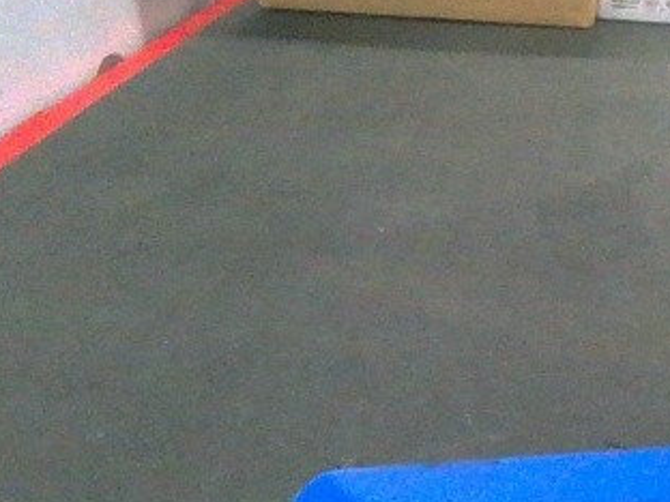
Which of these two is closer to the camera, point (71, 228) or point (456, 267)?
point (456, 267)

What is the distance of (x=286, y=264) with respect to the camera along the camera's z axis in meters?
0.653

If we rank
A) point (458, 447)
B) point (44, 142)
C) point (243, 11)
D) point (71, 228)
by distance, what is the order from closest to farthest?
1. point (458, 447)
2. point (71, 228)
3. point (44, 142)
4. point (243, 11)

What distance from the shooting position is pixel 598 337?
535 millimetres

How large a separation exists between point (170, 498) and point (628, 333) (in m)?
0.290

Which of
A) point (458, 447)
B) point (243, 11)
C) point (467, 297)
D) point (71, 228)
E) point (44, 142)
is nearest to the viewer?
point (458, 447)

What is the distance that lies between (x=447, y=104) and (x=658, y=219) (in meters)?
0.307

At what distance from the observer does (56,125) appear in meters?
0.938

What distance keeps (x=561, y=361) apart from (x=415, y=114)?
42.6 cm

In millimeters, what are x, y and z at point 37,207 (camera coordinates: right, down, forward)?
(-243, -35, 775)

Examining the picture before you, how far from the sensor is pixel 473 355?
53.3cm

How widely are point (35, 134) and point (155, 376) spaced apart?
1.512 ft

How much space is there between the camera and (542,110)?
2.873ft

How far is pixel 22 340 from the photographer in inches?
23.68

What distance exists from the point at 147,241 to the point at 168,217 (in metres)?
0.037

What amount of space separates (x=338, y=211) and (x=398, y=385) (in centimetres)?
23.4

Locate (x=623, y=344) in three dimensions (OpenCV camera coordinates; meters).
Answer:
(0.181, 0.059, 0.525)

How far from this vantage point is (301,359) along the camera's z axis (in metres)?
0.549

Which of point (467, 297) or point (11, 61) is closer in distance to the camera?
point (467, 297)

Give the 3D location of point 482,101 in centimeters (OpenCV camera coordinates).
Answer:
(15.3, -15.5, 90.3)

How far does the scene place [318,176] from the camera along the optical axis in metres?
0.776

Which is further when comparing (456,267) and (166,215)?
(166,215)

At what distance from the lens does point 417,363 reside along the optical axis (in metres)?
0.533
